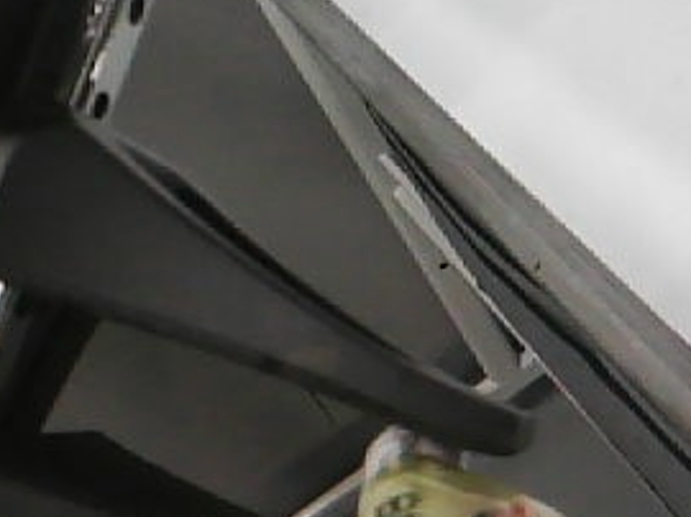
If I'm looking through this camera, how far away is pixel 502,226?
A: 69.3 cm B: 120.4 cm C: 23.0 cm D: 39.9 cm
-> D: 39.9 cm
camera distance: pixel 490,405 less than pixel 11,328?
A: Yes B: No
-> A: Yes
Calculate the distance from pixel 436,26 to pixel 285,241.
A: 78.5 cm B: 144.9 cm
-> A: 78.5 cm
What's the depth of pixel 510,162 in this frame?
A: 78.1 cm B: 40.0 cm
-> B: 40.0 cm
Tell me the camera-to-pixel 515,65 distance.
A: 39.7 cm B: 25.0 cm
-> A: 39.7 cm
